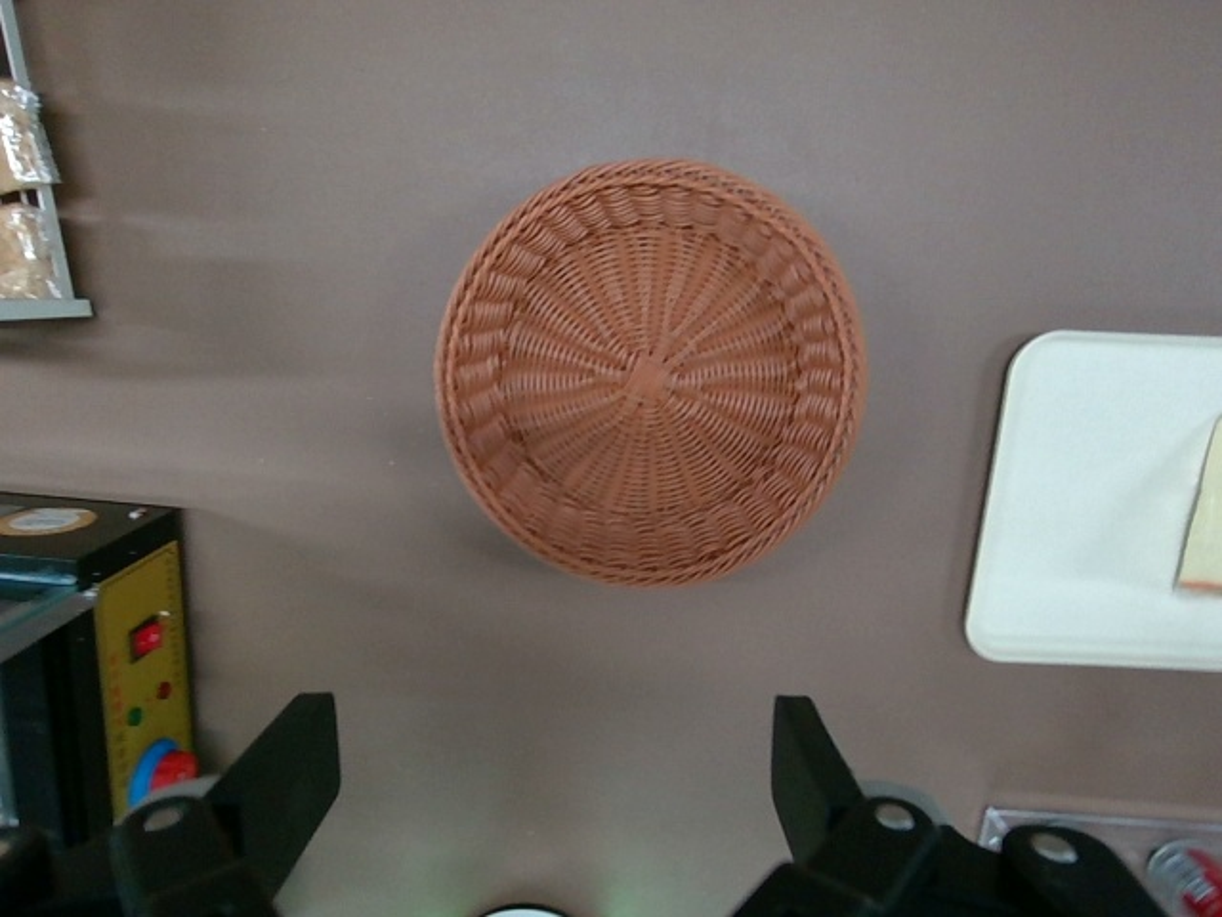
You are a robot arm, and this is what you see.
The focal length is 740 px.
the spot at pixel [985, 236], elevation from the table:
0 mm
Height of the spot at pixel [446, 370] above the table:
55 mm
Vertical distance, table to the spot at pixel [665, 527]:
18 mm
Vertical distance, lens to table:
560 mm
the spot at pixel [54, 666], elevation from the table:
138 mm
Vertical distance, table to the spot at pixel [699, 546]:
38 mm
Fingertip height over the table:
415 mm
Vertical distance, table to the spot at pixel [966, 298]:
0 mm
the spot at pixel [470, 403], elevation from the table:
40 mm
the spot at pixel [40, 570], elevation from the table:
123 mm
